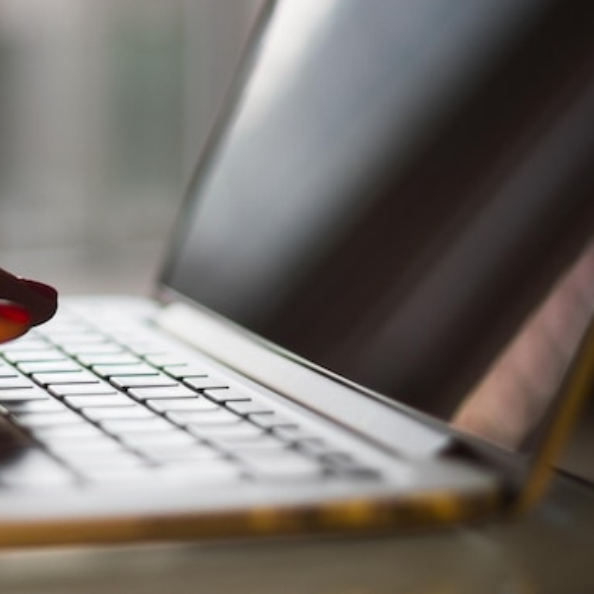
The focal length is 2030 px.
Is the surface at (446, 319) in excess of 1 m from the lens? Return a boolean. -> False
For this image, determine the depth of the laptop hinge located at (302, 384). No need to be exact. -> 62 cm
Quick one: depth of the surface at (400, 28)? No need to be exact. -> 67 cm
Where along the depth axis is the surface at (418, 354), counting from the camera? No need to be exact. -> 57 cm
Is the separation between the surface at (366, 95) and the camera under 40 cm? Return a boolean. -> False
